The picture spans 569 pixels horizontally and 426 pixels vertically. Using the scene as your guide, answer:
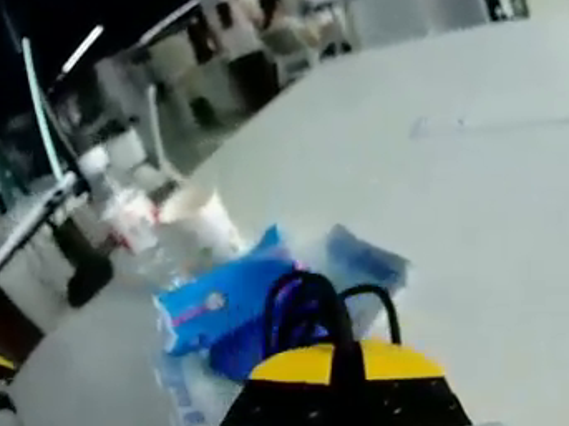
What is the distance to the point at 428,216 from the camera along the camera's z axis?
29.4 centimetres

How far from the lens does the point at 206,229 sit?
33.6 cm

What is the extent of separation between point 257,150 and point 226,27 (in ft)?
9.881

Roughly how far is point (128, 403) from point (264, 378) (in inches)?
10.61

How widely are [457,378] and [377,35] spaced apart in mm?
1036

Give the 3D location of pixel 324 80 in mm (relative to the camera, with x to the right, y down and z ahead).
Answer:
(96, -336, 843)

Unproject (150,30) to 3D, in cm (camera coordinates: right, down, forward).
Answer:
(-200.3, -251.5, 427.6)

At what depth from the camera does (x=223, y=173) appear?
2.006 ft

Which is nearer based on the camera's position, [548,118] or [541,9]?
[548,118]

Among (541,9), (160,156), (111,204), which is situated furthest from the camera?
(541,9)

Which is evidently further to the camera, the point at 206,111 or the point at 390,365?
the point at 206,111

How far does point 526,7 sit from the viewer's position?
1957mm

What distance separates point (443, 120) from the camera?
417mm

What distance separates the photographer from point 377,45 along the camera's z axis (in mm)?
951

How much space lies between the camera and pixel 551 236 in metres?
0.208

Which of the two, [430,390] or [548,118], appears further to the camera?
[548,118]

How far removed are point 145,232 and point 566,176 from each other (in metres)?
0.414

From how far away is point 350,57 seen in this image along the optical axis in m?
0.942

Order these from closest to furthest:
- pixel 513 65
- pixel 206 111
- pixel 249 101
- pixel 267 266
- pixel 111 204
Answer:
pixel 267 266 → pixel 111 204 → pixel 513 65 → pixel 249 101 → pixel 206 111

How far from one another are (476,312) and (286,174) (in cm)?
34.0

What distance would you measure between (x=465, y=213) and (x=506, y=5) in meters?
2.838

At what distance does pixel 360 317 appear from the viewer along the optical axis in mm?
230

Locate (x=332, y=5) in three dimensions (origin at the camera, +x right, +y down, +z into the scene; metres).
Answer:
(0.442, -2.138, 3.164)
